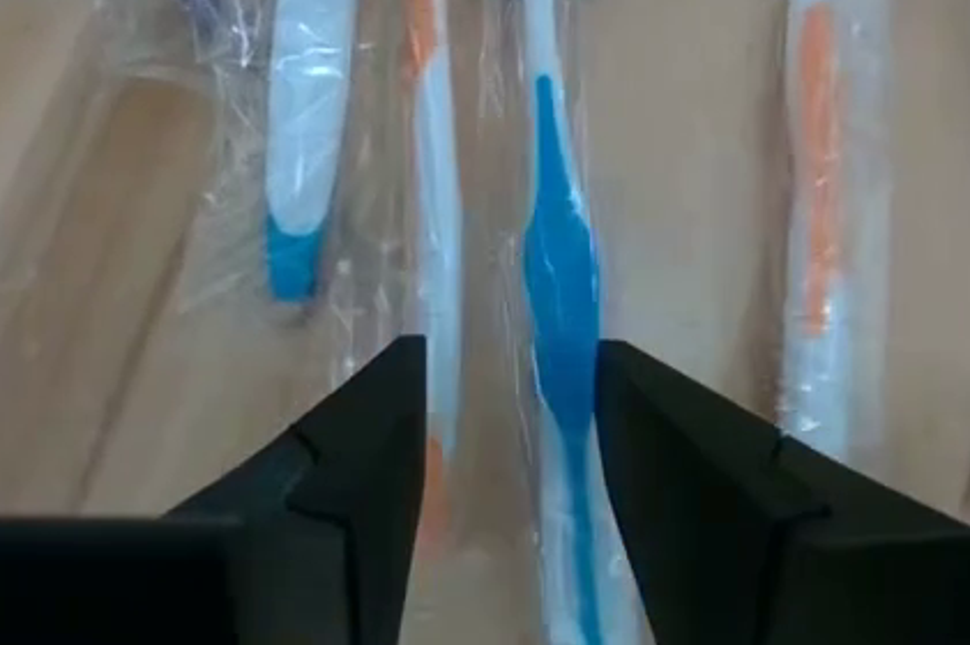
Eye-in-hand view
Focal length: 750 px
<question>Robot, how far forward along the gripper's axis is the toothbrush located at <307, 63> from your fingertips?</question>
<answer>About 40 millimeters, forward only.</answer>
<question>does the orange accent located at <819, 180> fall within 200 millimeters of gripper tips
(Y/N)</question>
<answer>Y</answer>
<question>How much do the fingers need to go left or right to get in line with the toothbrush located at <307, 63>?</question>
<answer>For the toothbrush located at <307, 63>: 35 millimeters left.</answer>
